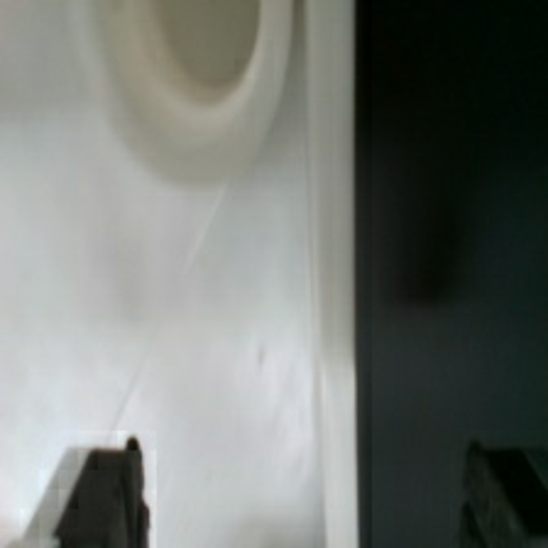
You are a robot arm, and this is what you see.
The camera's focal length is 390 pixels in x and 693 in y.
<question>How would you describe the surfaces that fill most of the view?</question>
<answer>A shiny white surface with a pale raised edge lies on the left, and a smooth, very dark area lies on the right.</answer>
<question>How do the surface at (8, 473) and the surface at (199, 123) compare, which is closer to the camera?</question>
<answer>surface at (199, 123)</answer>
<question>The spot near (196, 294) and the surface at (348, 111): distance, in inches?</question>
<answer>1.8</answer>
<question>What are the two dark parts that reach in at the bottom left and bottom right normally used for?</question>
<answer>Grasping and holding objects</answer>
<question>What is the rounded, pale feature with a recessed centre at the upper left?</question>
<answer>A thick, white, ring-shaped form</answer>
<question>Length of the straight line joining the surface at (240, 182) and the surface at (431, 199), in inches?</question>
<answer>1.9</answer>
<question>How far does the spot near (196, 294) lie from the point of view of this shot, in inches?</question>
<answer>4.0</answer>
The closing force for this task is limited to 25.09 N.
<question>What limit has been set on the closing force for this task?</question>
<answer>The closing force is limited to 25.09 N.</answer>
